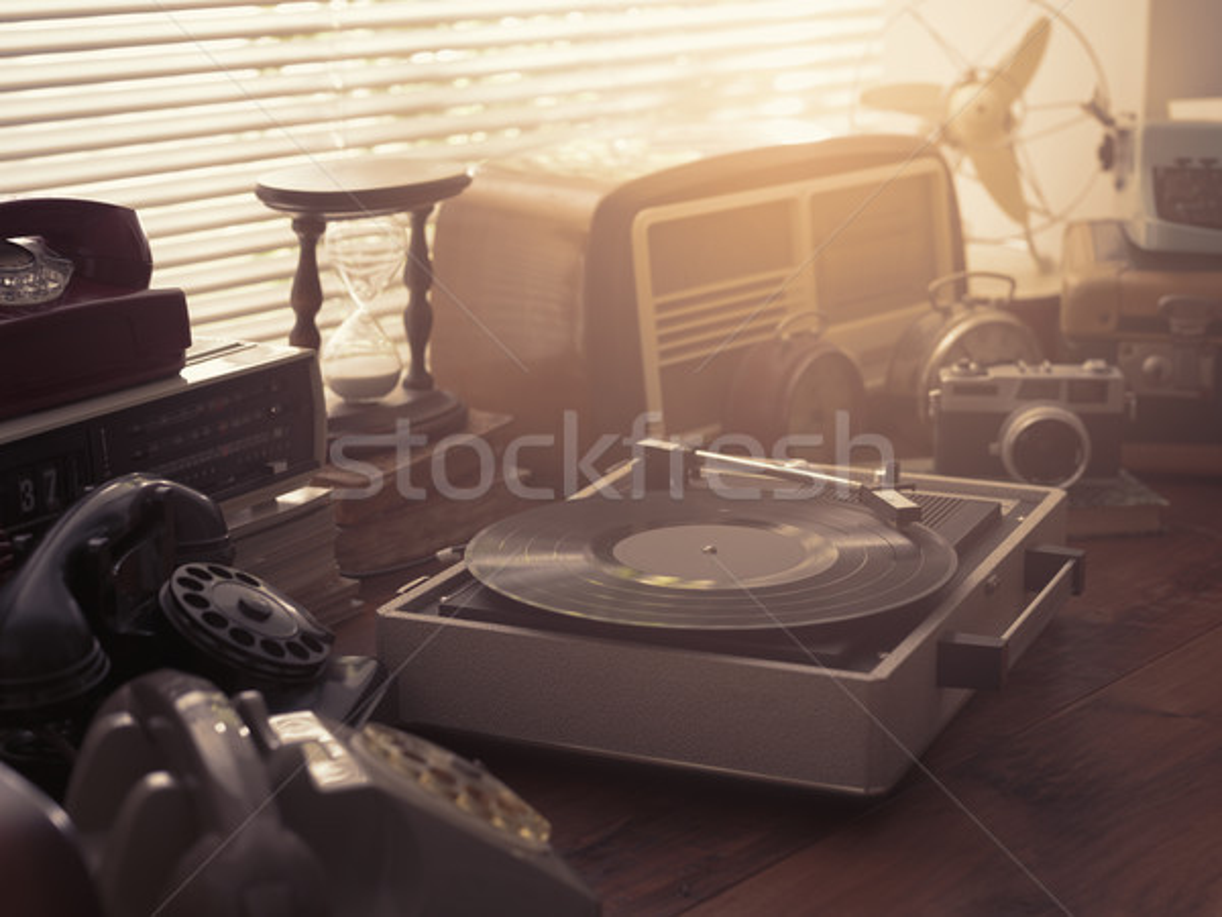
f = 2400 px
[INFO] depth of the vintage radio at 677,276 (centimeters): 176
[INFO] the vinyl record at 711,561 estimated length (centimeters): 28
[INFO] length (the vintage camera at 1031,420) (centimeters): 13
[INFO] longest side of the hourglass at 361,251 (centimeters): 19
